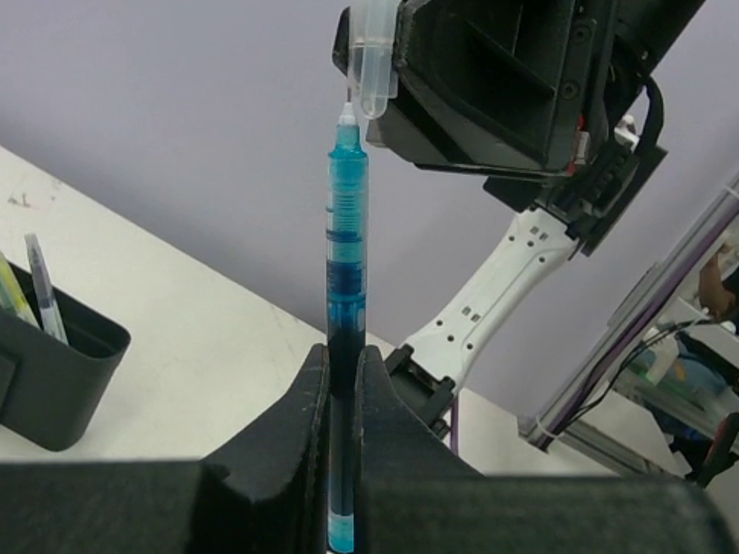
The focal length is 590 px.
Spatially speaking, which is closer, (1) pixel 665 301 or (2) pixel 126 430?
(2) pixel 126 430

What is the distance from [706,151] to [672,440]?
82.2cm

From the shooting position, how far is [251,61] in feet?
2.489

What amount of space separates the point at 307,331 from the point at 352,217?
67.3 cm

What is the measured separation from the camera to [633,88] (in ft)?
0.921

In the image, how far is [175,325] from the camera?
2.180 ft

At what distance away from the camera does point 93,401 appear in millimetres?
446

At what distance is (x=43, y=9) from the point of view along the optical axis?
0.776 m

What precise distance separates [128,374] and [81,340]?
0.105 m

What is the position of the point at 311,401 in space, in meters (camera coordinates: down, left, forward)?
(0.022, 0.010, 0.105)

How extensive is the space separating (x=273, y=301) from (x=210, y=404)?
29.2cm

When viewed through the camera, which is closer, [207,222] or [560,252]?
[560,252]

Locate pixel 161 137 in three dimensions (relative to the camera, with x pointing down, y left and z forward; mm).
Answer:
(-189, 283, 807)

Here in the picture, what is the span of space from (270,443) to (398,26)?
92 millimetres

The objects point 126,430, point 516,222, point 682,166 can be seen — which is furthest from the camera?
point 682,166

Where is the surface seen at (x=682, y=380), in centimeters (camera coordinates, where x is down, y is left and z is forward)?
(23.8, -72.1, 134.5)

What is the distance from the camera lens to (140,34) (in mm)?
768

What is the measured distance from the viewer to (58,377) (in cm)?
42.4

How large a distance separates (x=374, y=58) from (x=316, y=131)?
669 mm

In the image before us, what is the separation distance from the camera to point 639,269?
769 mm

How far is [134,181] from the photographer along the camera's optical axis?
833 mm

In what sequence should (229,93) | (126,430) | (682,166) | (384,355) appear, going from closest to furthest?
(126,430)
(682,166)
(229,93)
(384,355)

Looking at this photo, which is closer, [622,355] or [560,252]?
[560,252]
